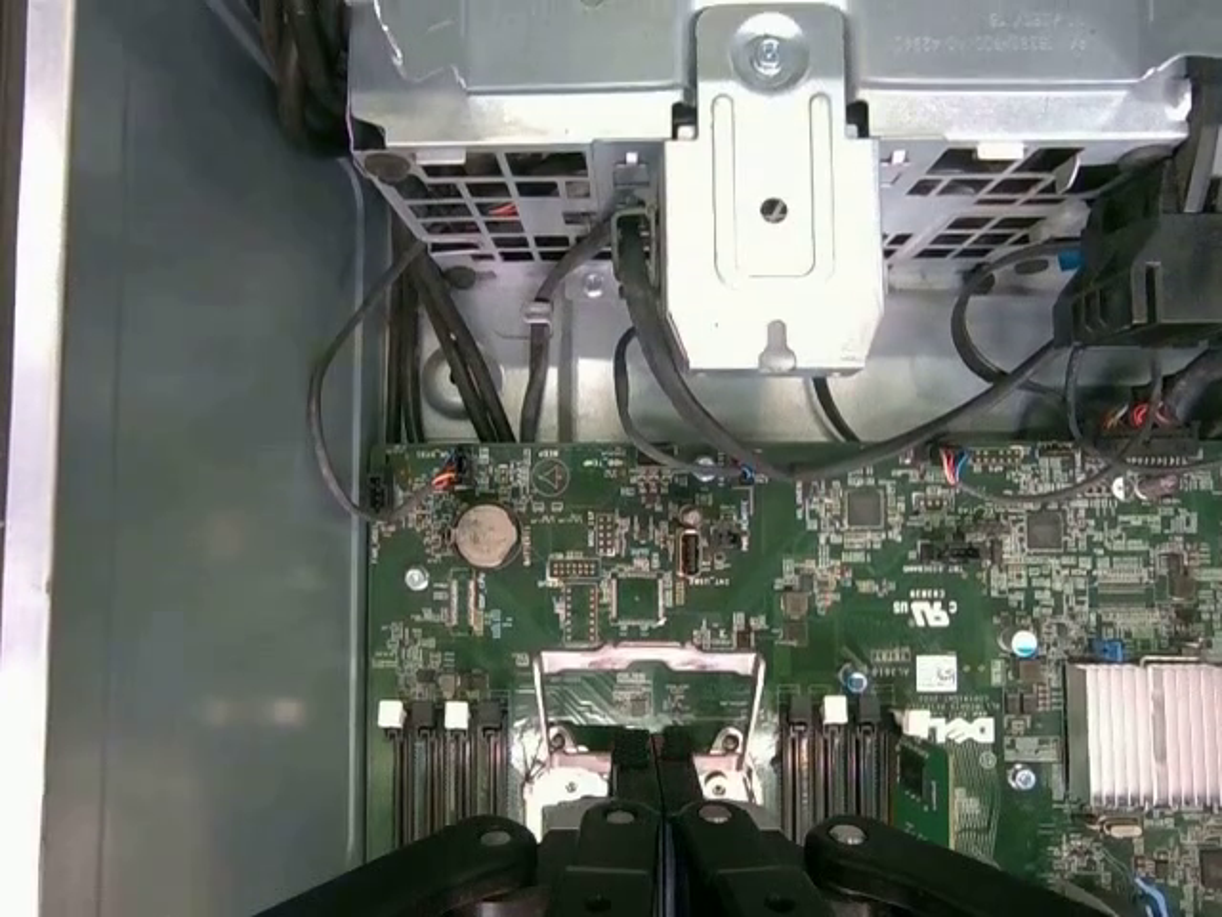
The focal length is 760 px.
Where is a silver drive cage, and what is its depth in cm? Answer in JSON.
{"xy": [774, 191], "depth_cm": 16.9}
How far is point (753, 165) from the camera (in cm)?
17.0
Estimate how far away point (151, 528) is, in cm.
13.0
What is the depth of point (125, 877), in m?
0.122
